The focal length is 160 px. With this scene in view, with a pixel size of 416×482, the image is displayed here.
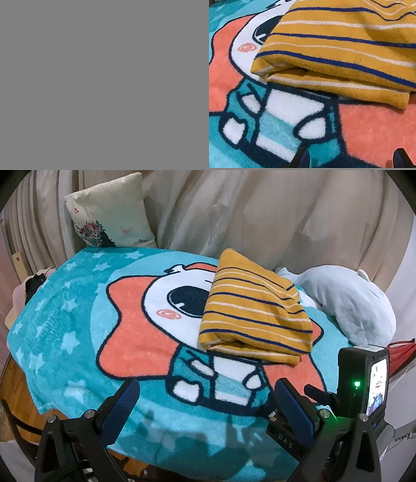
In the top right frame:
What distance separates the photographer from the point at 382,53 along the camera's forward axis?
159 mm

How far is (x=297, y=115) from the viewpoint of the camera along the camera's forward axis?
182mm

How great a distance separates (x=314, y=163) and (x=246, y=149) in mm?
85

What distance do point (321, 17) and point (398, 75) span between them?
12.0 cm

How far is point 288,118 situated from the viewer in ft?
0.596

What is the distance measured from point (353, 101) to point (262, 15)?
11.64 inches

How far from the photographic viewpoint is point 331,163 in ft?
0.470

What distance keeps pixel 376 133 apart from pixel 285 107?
108 mm

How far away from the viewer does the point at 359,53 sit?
0.163 meters

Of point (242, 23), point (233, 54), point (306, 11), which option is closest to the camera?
point (306, 11)

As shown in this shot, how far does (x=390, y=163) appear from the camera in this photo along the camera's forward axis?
5.10 inches

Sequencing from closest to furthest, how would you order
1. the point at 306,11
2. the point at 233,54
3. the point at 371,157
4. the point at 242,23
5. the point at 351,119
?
the point at 371,157
the point at 351,119
the point at 306,11
the point at 233,54
the point at 242,23

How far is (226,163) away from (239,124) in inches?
2.09

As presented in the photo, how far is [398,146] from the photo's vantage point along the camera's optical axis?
0.451 feet

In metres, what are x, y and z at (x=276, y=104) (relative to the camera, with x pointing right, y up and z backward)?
(-0.045, -0.024, -0.197)

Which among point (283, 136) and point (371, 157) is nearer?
point (371, 157)

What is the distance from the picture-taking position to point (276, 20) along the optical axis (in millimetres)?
310

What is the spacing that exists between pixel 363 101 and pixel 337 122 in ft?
0.125

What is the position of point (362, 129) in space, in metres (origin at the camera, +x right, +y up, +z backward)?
(0.050, -0.047, -0.157)

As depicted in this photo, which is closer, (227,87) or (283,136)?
(283,136)

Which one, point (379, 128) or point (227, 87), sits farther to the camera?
point (227, 87)

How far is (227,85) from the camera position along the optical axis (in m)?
0.236

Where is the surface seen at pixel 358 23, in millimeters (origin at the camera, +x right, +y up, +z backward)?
(51, 73, -180)
